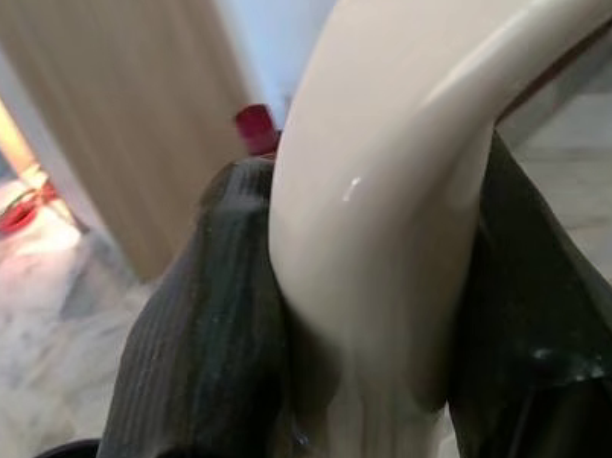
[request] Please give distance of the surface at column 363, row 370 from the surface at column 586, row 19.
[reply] 4.8 cm.
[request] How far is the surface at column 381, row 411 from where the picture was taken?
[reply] 7.4 cm.
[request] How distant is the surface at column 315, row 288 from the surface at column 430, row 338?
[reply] 1.4 cm.
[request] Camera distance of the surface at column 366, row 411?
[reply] 7.4 cm.
